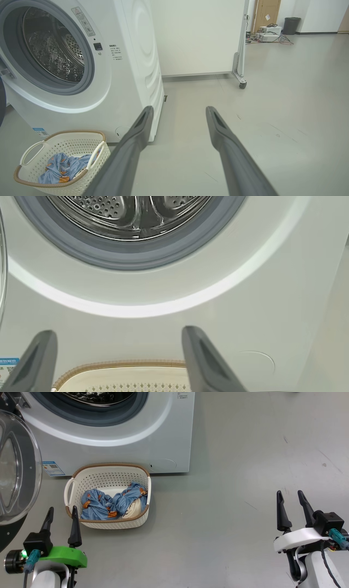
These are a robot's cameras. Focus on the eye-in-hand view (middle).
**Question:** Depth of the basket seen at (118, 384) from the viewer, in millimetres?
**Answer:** In this image, the depth of the basket seen at (118, 384) is roughly 581 mm.

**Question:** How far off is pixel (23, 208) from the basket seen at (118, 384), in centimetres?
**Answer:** A string stretched from the basket seen at (118, 384) to pixel (23, 208) would measure 34.3 cm.

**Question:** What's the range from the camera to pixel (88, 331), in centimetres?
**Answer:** Seen from the camera, pixel (88, 331) lies at a depth of 55.0 cm.

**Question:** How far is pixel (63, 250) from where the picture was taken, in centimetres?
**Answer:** Looking through the camera, pixel (63, 250) is about 49.2 cm away.

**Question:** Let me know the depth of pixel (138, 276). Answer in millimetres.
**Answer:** The range from the camera to pixel (138, 276) is 528 mm.

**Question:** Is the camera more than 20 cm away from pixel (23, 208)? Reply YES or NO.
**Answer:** YES

